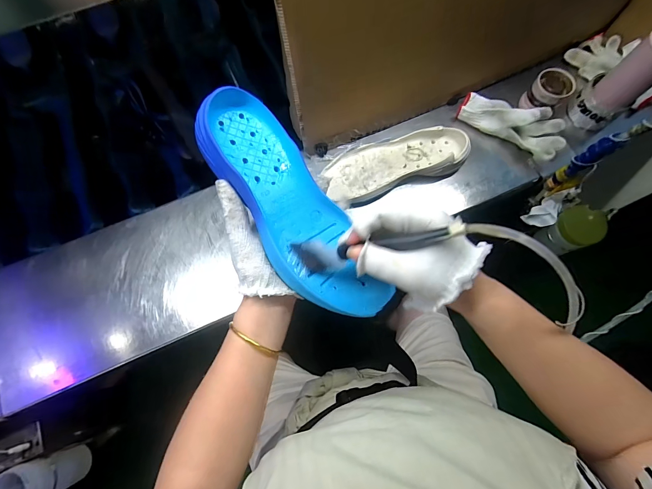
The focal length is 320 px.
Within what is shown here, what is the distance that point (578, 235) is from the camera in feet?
1.983

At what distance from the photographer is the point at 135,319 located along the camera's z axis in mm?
523

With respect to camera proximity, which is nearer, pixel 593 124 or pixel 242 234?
pixel 242 234

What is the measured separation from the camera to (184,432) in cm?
29.0

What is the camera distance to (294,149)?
33.7 centimetres

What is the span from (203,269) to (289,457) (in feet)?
1.241

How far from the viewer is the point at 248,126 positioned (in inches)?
13.54

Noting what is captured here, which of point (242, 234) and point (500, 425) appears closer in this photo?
point (500, 425)

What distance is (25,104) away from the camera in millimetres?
697

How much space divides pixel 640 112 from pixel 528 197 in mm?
283

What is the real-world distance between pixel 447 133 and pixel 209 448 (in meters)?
0.592

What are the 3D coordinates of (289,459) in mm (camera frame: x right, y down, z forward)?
(-26, 156, 232)

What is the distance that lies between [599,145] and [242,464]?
0.618 m

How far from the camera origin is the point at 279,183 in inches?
13.42

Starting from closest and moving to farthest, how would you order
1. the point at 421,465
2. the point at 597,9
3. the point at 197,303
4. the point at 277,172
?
the point at 421,465, the point at 277,172, the point at 197,303, the point at 597,9

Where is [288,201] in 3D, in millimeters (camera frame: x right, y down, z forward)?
(-41, -46, 342)

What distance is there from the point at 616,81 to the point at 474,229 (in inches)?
21.60

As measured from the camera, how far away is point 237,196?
316 mm

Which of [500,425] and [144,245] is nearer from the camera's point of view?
[500,425]

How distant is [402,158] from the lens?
58.6cm

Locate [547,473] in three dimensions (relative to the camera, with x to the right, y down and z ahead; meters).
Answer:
(0.138, 0.143, 0.200)

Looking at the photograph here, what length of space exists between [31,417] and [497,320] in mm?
713

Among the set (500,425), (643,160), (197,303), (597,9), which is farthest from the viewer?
(643,160)
